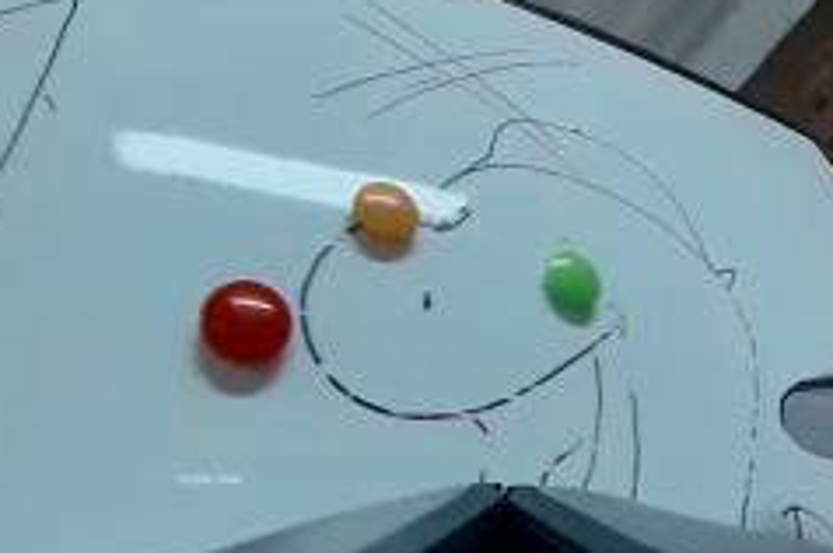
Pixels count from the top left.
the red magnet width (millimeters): 28
